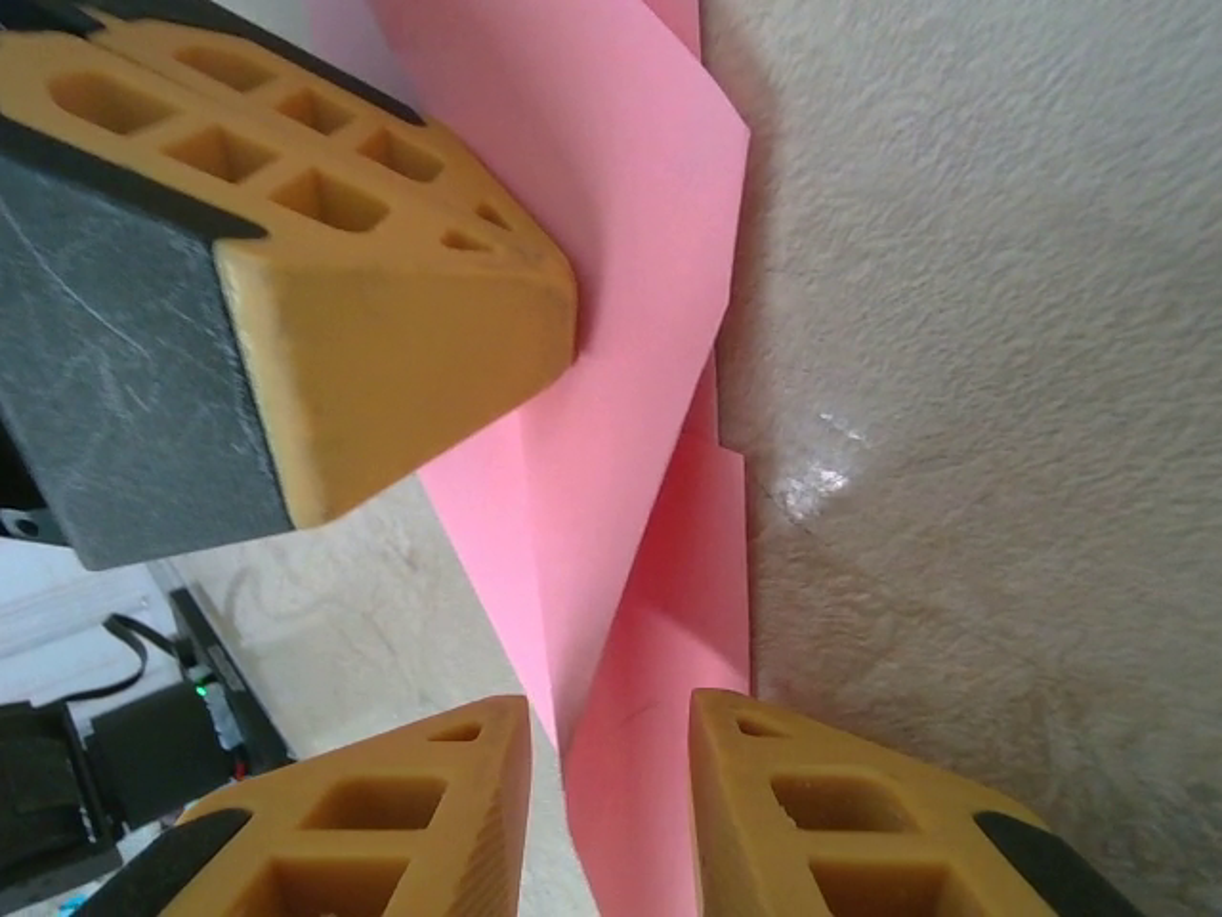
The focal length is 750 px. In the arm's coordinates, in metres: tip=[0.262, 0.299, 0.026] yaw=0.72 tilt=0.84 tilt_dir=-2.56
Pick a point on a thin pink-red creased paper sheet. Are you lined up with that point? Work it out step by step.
Thin pink-red creased paper sheet: at (592, 511)
Where the gripper would land if lowered vertically: (676, 685)
Error right in the picture ~ -0.014 m
Error up in the picture ~ 0.022 m
Picture right, in the arm's axes = (cos(yaw), sin(yaw)) = (cos(0.72), sin(0.72)) = (0.752, 0.659)
Picture up, in the arm's axes = (-sin(yaw), cos(yaw)) = (-0.659, 0.752)
Move = error right * picture right + error up * picture up = -0.014 * (0.752, 0.659) + 0.022 * (-0.659, 0.752) = (-0.025, 0.007) m
Goal = tip + move = (0.262, 0.299) + (-0.025, 0.007) = (0.237, 0.306) m
Length of the move = sqrt((-0.025)**2 + 0.007**2) = 0.026 m
Lined up (within 0.02 m)? 0.026 >= 0.02, so no
